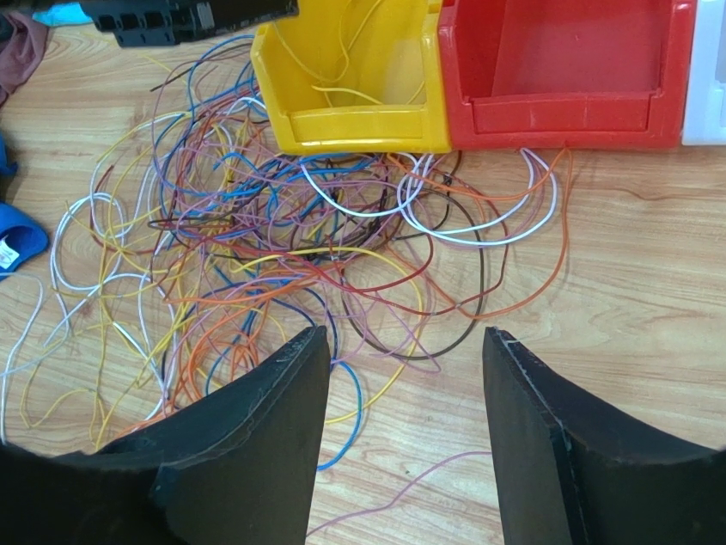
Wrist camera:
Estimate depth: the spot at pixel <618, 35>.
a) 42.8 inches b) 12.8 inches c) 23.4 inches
b)
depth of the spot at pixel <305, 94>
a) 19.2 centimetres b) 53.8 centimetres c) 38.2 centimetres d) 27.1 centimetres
c)
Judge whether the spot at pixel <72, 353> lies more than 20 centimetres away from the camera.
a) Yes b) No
a)
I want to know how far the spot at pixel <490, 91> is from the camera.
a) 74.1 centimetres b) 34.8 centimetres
b)
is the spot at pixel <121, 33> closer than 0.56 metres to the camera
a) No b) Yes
b)
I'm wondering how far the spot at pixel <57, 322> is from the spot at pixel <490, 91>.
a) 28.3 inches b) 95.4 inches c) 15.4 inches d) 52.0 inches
c)
